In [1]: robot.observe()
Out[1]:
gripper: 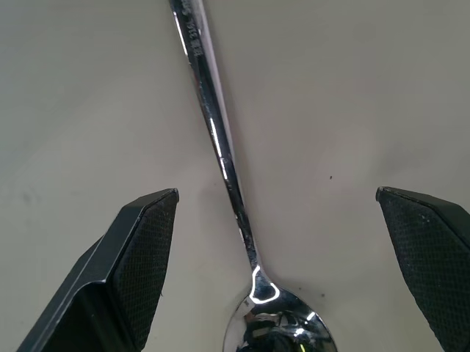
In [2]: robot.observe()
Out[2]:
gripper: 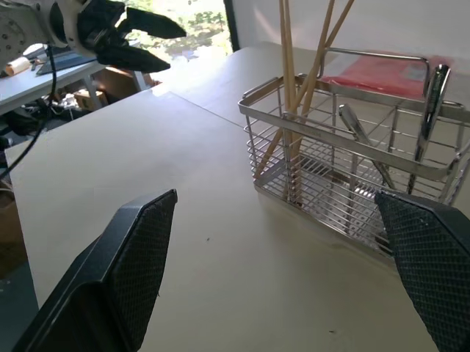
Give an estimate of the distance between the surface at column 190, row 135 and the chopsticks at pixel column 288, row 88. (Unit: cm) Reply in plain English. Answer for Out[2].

It's about 26.6 cm.

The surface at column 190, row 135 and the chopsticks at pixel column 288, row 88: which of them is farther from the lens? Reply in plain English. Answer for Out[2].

The surface at column 190, row 135 is the more distant one.

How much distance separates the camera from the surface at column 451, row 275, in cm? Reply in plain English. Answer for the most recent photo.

Close to 6.5 cm.

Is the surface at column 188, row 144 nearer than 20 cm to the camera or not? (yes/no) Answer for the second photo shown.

no

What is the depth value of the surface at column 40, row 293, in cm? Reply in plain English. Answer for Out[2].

The depth is 34.5 cm.

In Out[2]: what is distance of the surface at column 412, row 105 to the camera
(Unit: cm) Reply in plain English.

The camera is 24.8 cm from the surface at column 412, row 105.

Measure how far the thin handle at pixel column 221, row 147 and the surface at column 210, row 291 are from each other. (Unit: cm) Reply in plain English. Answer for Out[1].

Approximately 5.7 cm.

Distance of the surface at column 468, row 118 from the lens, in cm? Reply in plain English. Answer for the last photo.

22.3 cm, roughly.

